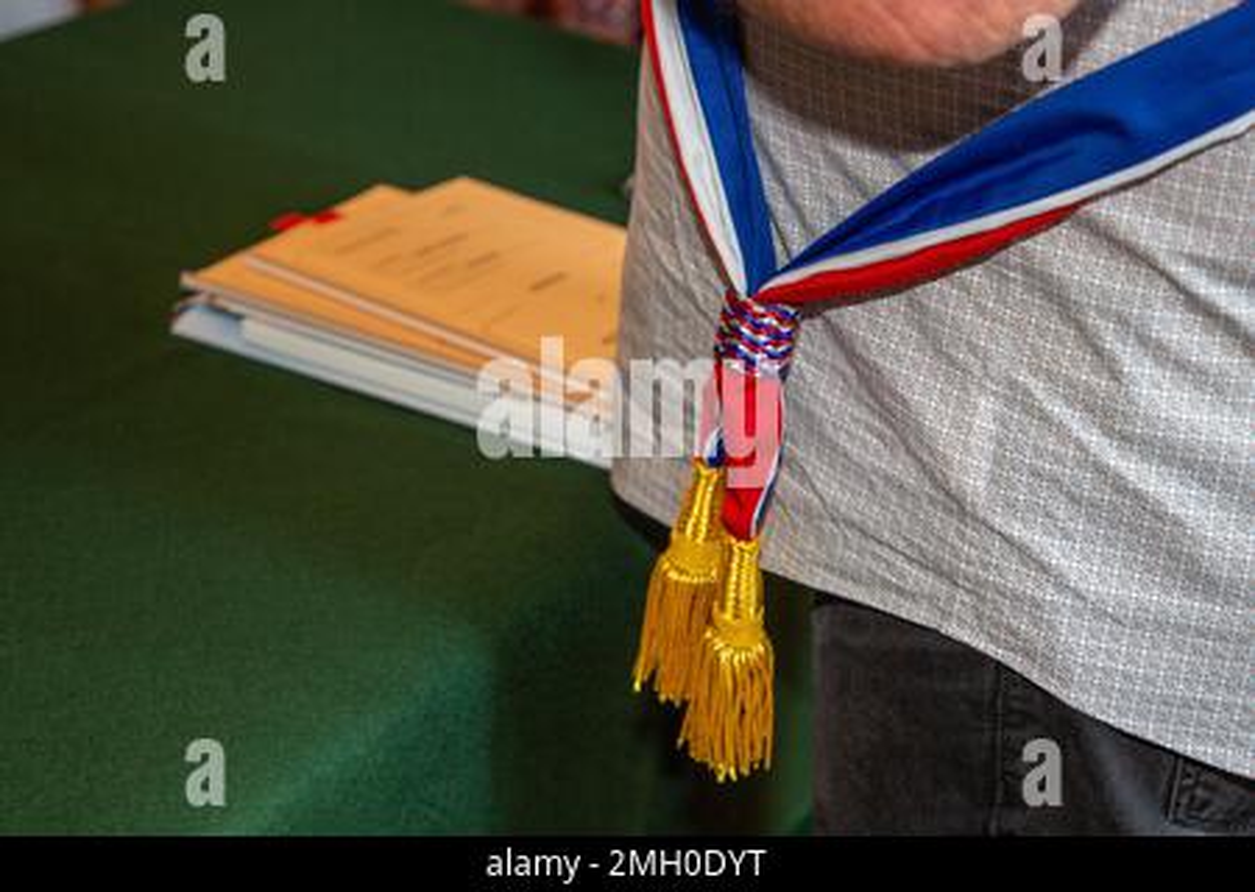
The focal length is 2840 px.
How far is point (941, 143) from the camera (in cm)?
125.9
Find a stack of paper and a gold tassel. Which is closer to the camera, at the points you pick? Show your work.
Stack of paper: at (436, 308), depth ≈ 165.4 cm
Gold tassel: at (734, 675), depth ≈ 140.1 cm
Compare the depths: 140.1 < 165.4
Closer to the camera: gold tassel
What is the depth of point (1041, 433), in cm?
127.7
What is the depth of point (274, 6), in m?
2.211
